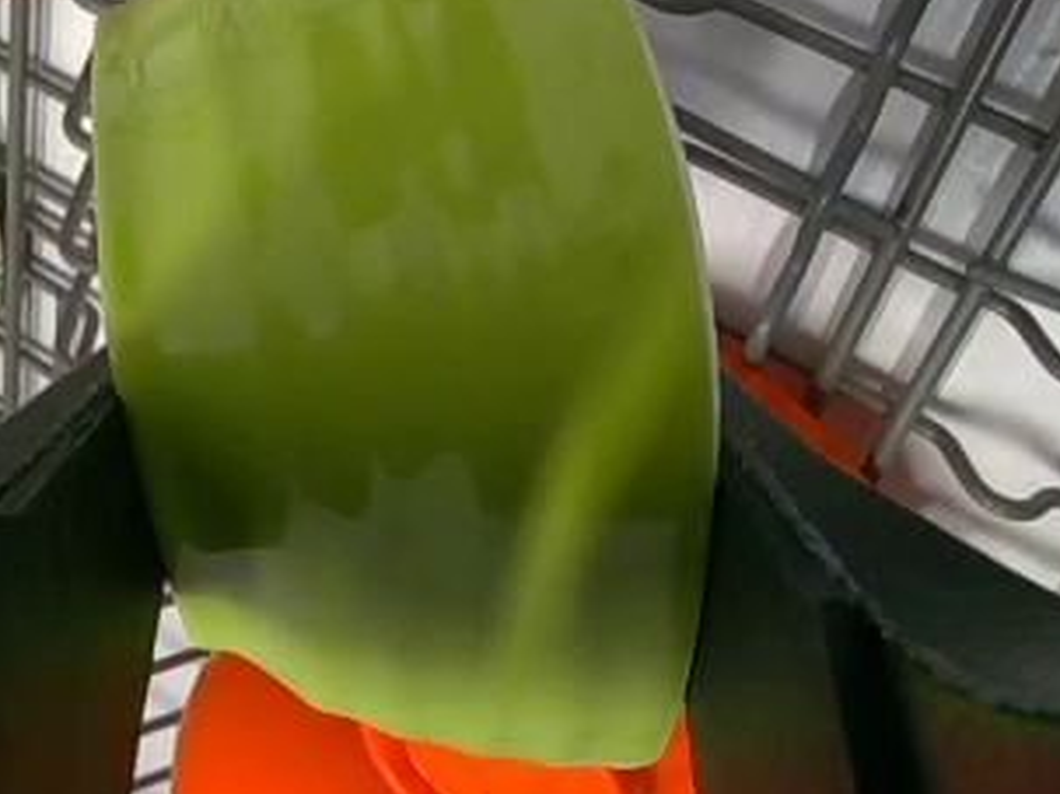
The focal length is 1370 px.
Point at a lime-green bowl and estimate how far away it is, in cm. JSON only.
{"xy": [407, 288], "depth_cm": 10.9}
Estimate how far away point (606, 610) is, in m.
0.115
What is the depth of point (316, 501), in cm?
11.6
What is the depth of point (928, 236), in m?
0.221
